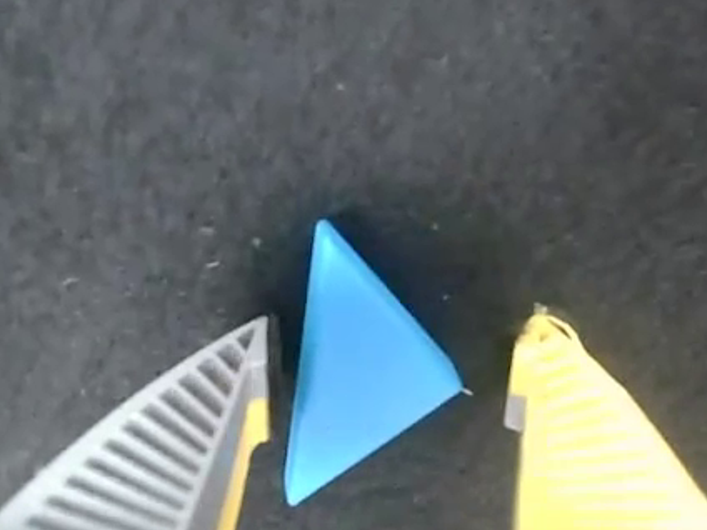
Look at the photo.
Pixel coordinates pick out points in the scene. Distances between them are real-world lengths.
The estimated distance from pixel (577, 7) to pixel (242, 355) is 6.6 cm.
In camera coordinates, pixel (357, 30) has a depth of 9.5 cm.
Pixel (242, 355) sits 11.1 cm from the camera.
